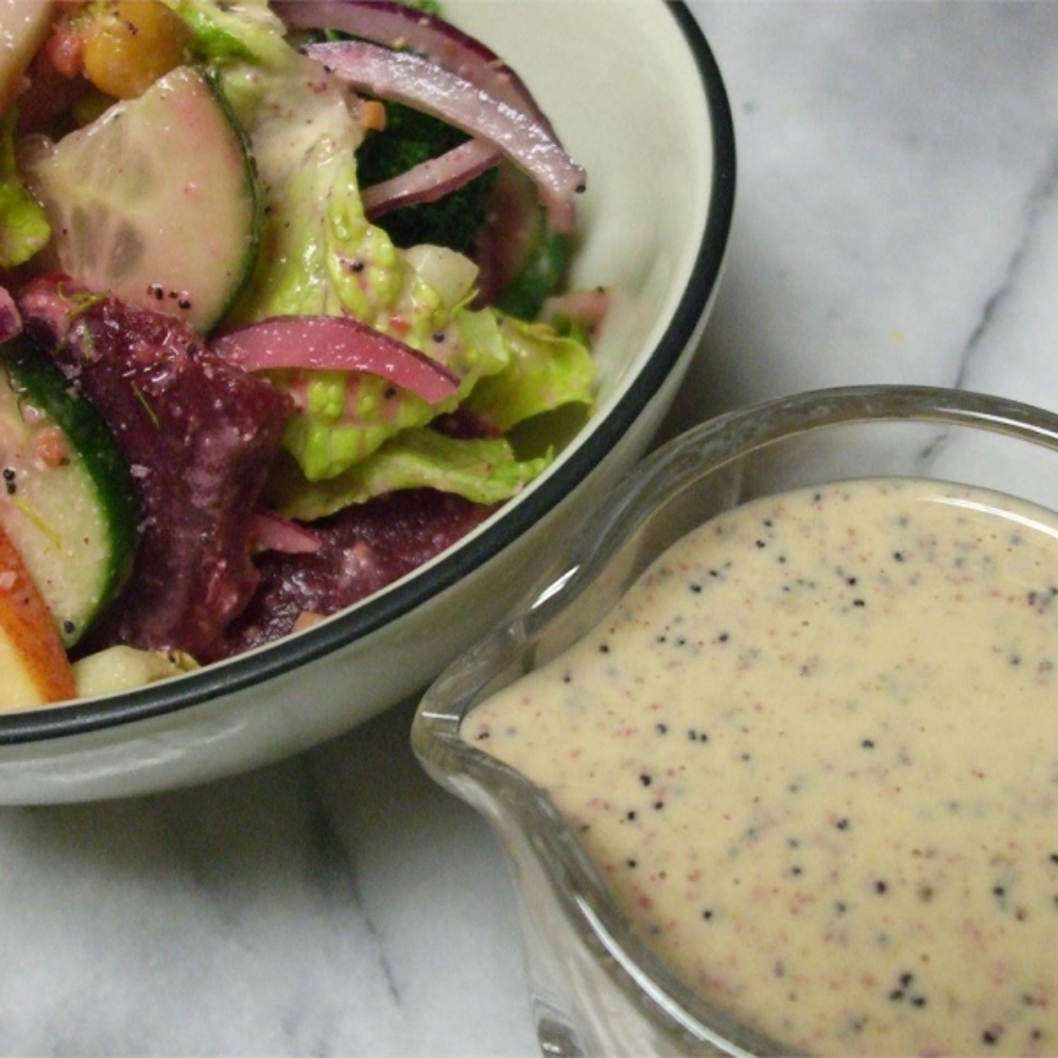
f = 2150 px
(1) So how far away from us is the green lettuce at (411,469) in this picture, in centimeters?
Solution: 31.2 cm
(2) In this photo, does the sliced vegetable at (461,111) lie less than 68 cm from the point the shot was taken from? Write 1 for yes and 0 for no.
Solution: 1
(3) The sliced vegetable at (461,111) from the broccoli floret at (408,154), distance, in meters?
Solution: 0.011 m
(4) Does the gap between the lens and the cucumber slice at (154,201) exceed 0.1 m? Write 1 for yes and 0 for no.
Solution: 1
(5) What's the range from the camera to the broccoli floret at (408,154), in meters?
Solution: 0.331 m
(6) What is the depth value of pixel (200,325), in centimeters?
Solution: 30.6 cm
